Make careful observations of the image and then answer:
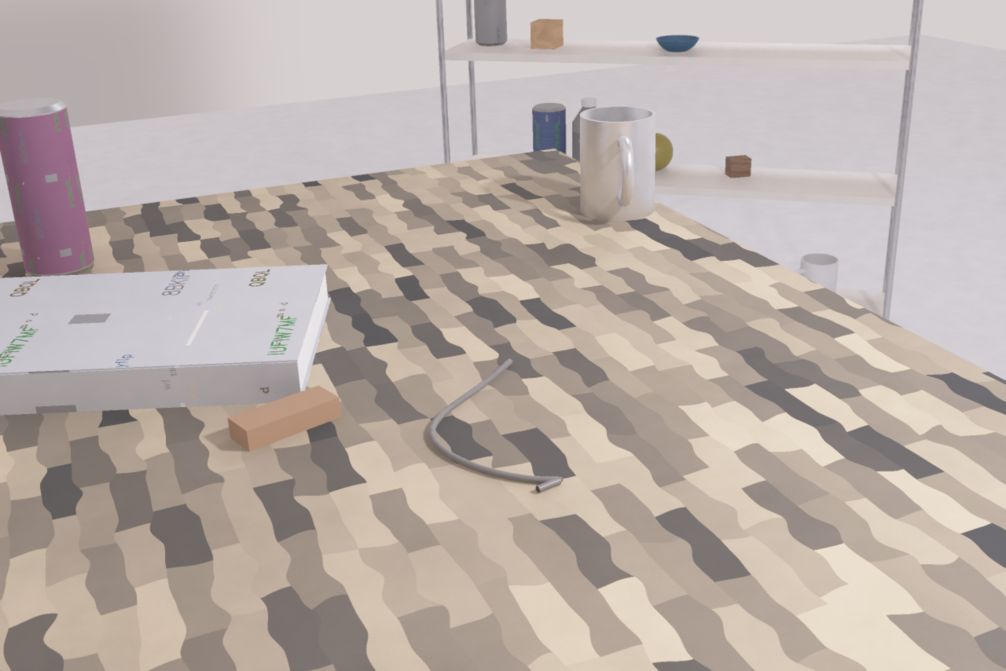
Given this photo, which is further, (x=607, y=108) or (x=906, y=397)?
(x=607, y=108)

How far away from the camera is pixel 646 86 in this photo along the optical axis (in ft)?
18.008

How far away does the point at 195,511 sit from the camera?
576 millimetres

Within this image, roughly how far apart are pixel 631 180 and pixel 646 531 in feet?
1.494

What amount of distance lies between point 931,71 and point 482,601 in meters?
5.676

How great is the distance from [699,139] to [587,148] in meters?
3.619

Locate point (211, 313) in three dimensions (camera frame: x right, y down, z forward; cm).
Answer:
(-19.1, -1.4, 75.0)

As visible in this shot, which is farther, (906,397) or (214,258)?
(214,258)

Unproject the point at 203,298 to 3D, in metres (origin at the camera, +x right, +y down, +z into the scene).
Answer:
(-0.203, -0.025, 0.775)

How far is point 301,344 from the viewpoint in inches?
27.49

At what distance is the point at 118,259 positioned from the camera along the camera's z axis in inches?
37.07

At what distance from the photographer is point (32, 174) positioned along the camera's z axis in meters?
0.866

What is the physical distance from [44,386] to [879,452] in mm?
478

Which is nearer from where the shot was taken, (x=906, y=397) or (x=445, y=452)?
(x=445, y=452)

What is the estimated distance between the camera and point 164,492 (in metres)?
0.594

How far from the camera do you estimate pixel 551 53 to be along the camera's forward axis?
210.3cm

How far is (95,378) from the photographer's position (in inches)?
26.62
